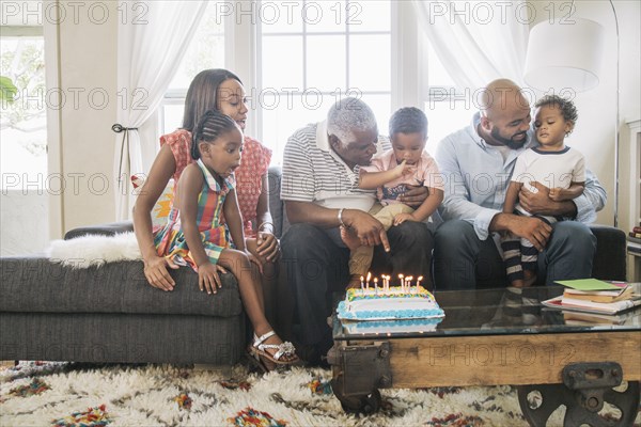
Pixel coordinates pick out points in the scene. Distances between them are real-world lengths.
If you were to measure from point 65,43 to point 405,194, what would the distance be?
101 inches

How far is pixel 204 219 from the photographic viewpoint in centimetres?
201

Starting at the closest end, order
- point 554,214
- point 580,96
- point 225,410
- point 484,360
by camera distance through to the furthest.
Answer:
point 484,360, point 225,410, point 554,214, point 580,96

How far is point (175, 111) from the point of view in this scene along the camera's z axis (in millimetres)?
3543

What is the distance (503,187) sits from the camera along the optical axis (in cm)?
242

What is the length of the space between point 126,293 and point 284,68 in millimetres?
1970

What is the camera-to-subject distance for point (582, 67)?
2617 mm

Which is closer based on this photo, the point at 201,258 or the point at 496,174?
the point at 201,258

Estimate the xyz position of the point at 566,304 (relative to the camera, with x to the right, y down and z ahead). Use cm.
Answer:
(67, 25, 147)

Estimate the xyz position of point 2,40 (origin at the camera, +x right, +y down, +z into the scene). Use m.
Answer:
(-2.87, -1.57, 4.91)

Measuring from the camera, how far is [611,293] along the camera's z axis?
1.45m

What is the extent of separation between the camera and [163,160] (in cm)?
201

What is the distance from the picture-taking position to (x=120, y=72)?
133 inches

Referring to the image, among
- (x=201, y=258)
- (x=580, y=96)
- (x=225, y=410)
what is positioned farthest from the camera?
(x=580, y=96)

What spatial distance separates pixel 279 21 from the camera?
3385mm

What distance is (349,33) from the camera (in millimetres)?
3367

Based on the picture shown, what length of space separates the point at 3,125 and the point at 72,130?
6.44 feet

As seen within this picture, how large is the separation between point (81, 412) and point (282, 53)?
8.05 feet

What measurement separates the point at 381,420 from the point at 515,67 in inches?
94.3

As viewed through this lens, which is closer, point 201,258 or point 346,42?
point 201,258

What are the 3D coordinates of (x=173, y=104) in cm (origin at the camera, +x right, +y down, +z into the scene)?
(-96, -71, 354)

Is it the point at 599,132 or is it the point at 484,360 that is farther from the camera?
the point at 599,132

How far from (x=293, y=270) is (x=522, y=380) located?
0.94 meters
